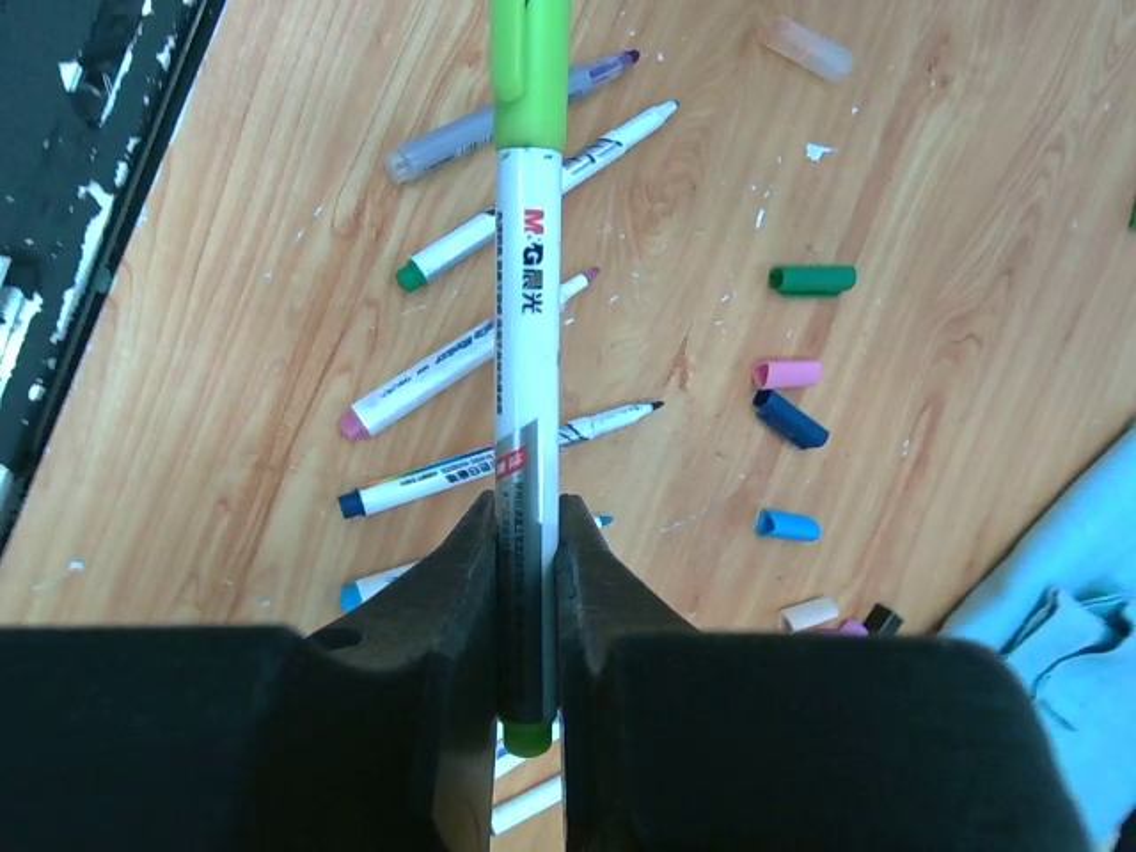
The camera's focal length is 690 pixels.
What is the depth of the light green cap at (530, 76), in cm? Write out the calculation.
Real span ~ 1.1 cm
Edge pixels: (492, 76), (568, 76)
Apparent span = 568 - 492 = 76 px
Distance = focal length * real span / apparent span = 690 * 1.1 / 76 = 10.0 cm
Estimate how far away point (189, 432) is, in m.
0.226
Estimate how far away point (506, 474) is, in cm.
10.9
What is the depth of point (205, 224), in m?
0.217
